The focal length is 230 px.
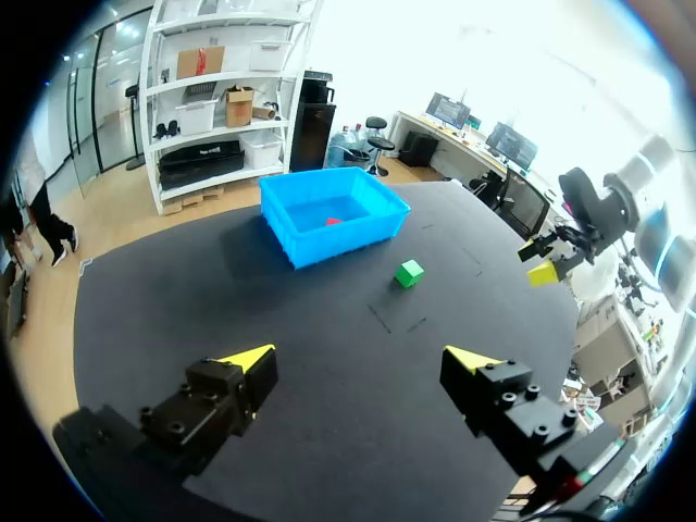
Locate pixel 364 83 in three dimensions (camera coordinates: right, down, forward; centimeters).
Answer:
(6.8, -190.8, 182.7)

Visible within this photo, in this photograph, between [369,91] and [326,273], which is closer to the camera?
[326,273]

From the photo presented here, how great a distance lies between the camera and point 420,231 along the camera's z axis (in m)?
0.491

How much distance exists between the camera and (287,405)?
208 millimetres

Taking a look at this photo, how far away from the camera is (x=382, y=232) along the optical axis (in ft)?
1.325

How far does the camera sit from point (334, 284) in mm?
336

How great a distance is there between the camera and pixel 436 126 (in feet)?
7.289

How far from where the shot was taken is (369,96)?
6.452ft

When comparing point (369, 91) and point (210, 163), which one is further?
point (369, 91)

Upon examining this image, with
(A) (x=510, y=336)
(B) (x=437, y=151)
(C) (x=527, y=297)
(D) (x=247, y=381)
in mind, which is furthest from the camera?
(B) (x=437, y=151)

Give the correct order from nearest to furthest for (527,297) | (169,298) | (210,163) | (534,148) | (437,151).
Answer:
(169,298), (527,297), (210,163), (534,148), (437,151)

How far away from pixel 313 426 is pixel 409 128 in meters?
3.163

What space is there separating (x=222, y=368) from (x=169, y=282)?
0.297m

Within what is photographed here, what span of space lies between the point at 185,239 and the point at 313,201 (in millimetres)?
265

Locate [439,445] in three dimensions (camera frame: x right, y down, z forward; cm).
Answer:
(10.0, 21.9, 20.3)

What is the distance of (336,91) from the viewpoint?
1.751 metres

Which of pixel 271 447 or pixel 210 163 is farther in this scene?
pixel 210 163

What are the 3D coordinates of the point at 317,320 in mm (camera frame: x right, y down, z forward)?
(-54, 70, 289)

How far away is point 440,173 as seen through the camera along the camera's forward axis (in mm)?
2816

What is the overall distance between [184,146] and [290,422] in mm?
2053

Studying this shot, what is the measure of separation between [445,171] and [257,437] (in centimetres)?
322.8

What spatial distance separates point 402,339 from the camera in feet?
0.980

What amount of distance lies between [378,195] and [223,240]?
307mm
